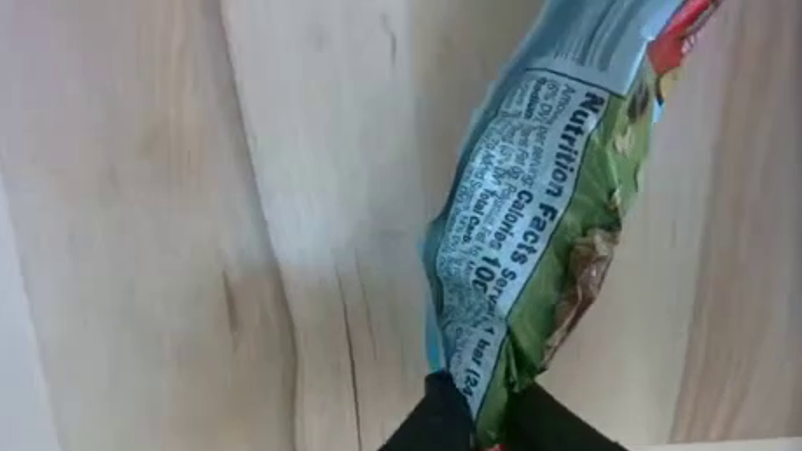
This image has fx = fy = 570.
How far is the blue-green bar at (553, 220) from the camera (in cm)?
9.1
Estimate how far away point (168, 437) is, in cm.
12.8
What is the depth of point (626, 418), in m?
0.12
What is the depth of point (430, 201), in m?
0.12
